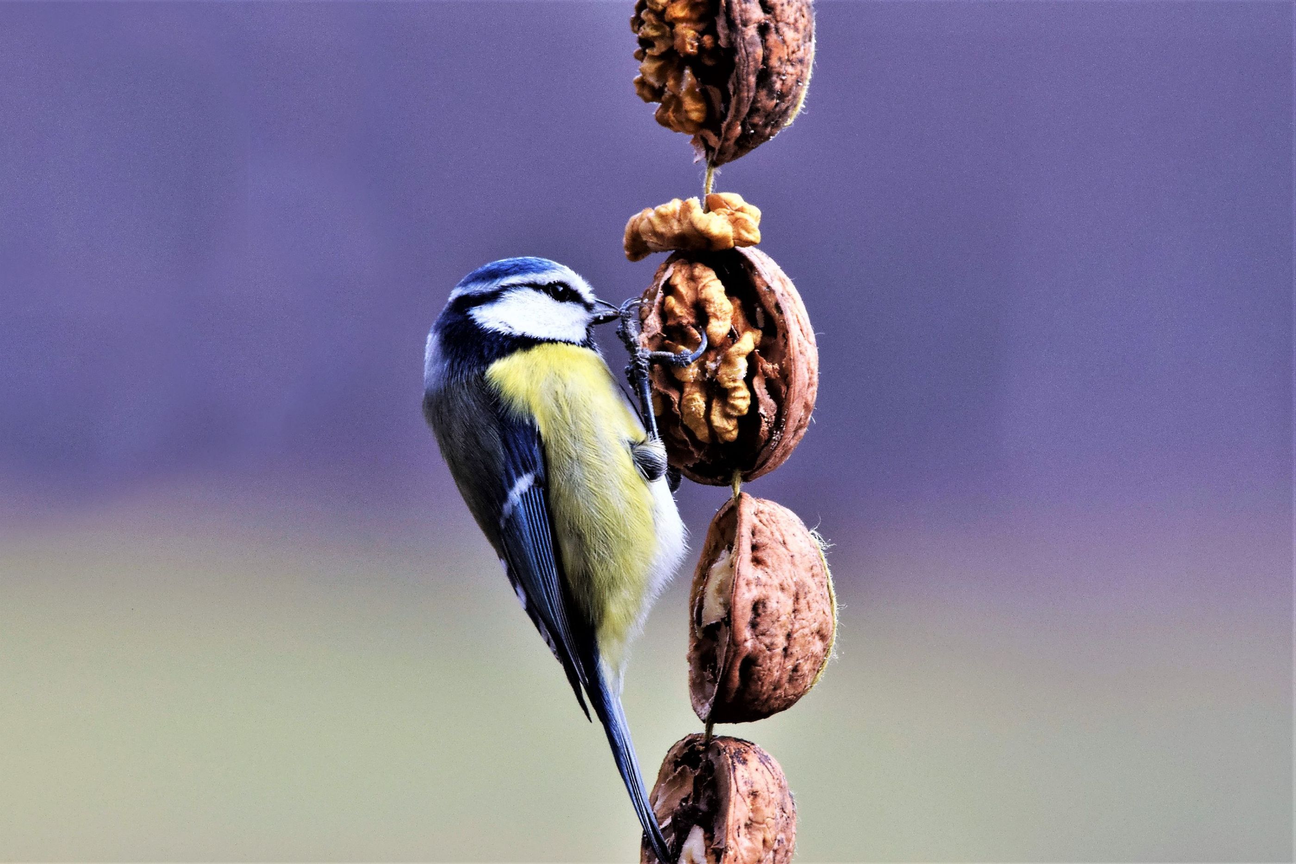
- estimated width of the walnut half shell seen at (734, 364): 2.7 centimeters.
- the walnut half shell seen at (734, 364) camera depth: 22.2 centimeters.
